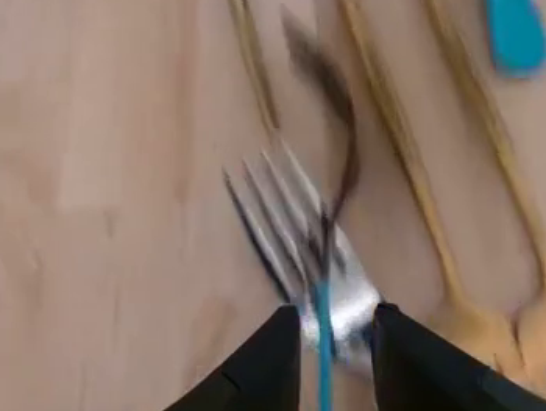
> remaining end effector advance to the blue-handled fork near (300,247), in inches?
2.0 inches
